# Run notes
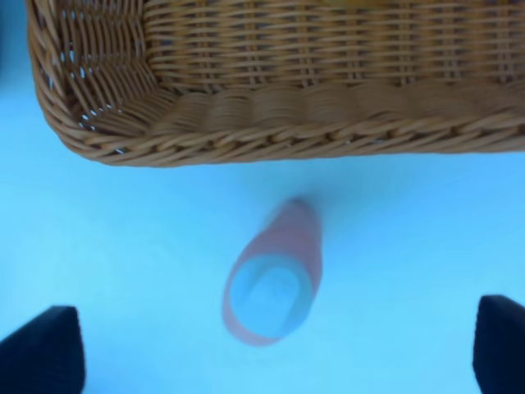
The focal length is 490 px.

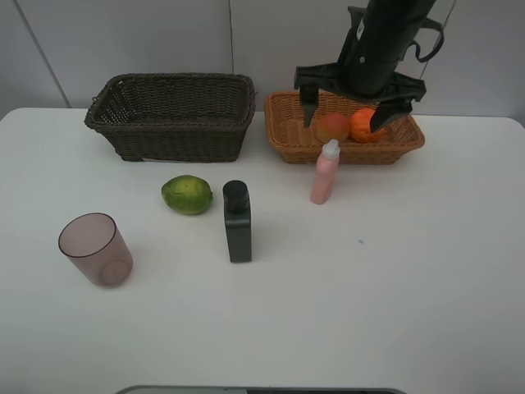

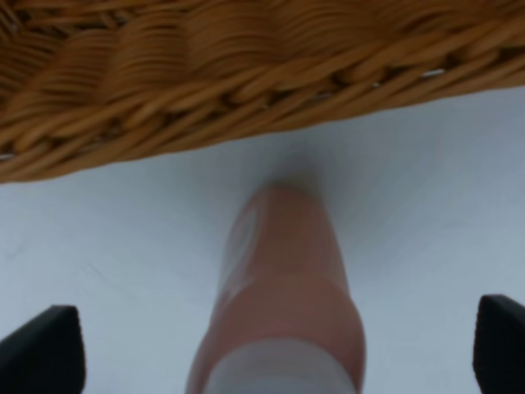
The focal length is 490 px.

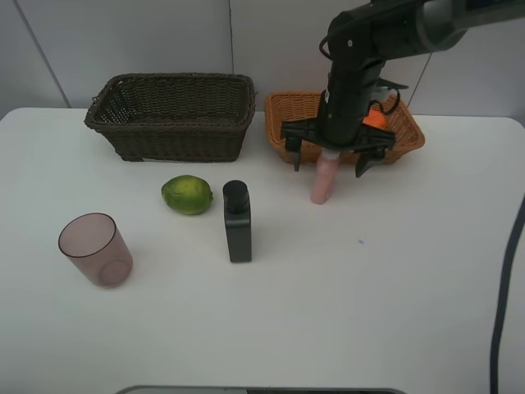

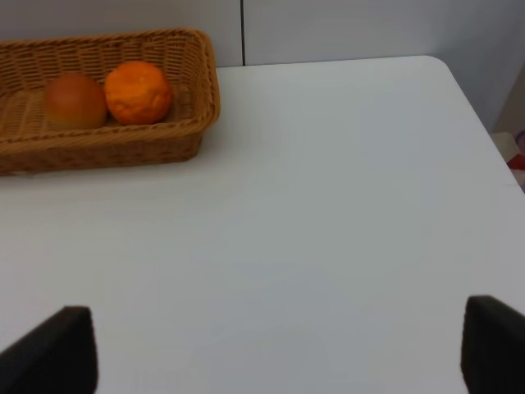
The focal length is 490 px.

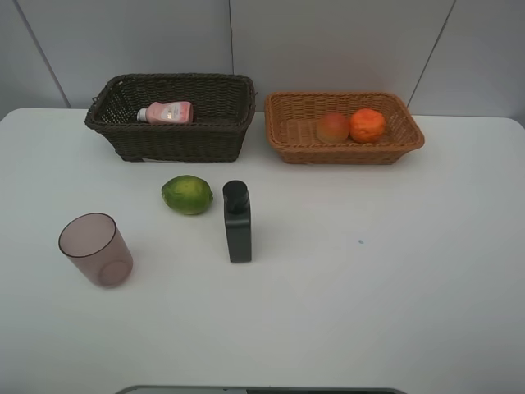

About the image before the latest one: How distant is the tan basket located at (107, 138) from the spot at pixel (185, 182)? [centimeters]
I'd say 9.0 cm.

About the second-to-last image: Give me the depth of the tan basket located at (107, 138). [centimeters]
46.5 cm from the camera.

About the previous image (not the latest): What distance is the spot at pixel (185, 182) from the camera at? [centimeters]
51.2 cm, roughly.

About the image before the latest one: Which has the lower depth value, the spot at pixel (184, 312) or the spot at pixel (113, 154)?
The spot at pixel (184, 312) is nearer.

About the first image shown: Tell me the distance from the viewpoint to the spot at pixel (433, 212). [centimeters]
About 27.7 cm from the camera.

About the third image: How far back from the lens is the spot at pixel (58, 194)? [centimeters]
I'd estimate 19.0 cm.

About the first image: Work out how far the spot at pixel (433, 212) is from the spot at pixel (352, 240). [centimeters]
Around 4.7 cm.

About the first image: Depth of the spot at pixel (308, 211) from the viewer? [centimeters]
Maybe 28.0 cm.

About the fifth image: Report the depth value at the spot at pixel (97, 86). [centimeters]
Somewhere near 53.5 cm.

